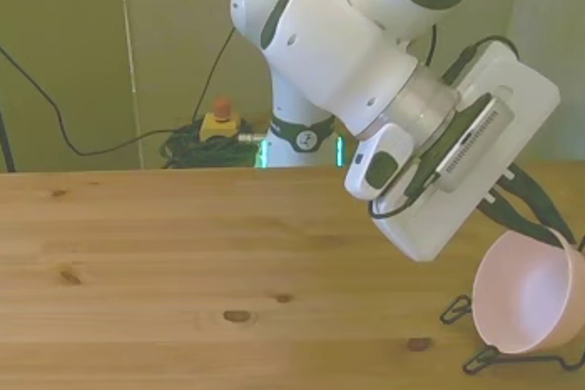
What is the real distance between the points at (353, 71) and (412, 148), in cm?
8.3
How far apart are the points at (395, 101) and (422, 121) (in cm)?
2.8
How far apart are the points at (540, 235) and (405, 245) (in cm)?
12.5
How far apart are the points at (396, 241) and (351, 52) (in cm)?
17.1
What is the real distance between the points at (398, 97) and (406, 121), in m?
0.021
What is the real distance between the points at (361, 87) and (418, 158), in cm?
8.5
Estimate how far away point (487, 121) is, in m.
0.587
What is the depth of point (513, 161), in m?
0.595
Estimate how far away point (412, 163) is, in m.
0.581
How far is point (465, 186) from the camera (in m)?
0.591
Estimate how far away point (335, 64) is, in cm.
56.0
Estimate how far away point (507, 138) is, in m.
0.586
